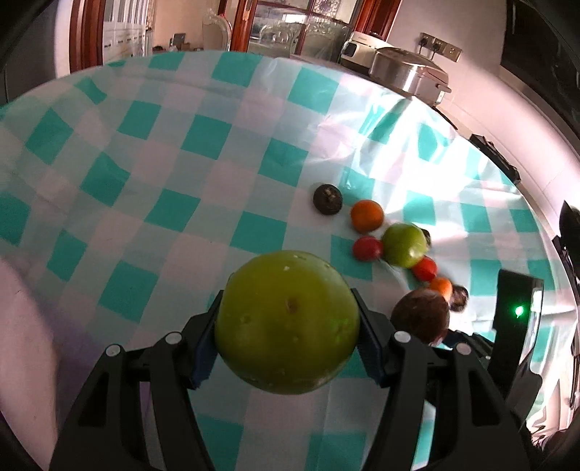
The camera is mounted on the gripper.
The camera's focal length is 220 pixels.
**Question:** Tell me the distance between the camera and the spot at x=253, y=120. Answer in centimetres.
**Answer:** 26.1 cm

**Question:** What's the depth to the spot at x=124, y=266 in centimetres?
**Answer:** 18.0 cm

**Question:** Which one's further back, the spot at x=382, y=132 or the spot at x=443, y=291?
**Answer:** the spot at x=382, y=132

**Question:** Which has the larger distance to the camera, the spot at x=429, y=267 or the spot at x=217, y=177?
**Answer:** the spot at x=217, y=177

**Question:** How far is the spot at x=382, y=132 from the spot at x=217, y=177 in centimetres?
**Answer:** 23.7 cm

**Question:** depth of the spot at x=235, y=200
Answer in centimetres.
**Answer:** 26.9 cm

